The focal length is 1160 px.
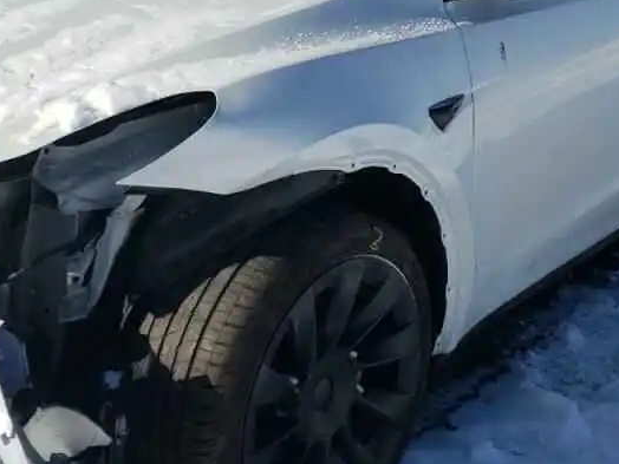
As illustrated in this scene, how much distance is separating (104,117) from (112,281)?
328mm

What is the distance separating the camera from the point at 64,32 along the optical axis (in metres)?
2.37

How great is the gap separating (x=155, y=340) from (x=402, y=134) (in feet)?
2.24

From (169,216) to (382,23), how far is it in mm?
674

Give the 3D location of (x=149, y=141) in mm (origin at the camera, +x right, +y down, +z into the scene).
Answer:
(-288, -163, 2067)

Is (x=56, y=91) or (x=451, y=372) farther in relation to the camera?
(x=451, y=372)

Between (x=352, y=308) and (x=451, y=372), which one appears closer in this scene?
(x=352, y=308)

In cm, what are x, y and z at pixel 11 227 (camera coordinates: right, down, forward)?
(-53, -1, 203)

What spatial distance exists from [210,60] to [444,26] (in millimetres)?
643

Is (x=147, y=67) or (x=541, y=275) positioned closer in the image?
(x=147, y=67)

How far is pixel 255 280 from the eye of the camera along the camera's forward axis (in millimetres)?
2129

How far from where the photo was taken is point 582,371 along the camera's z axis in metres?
3.40

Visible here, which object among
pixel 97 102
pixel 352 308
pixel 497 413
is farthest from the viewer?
pixel 497 413

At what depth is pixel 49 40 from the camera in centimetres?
233

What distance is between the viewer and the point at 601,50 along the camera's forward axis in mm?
3121

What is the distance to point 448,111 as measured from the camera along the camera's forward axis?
2.54 m

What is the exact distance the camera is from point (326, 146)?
87.3 inches

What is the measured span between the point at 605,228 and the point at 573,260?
194 mm

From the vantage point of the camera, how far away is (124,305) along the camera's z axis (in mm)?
2137

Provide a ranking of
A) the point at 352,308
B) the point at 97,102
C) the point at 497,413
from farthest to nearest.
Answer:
1. the point at 497,413
2. the point at 352,308
3. the point at 97,102

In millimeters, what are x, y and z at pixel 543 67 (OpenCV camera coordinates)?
(567, -401, 2864)

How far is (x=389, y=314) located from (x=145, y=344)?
0.62 meters

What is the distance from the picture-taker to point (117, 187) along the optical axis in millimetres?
2006
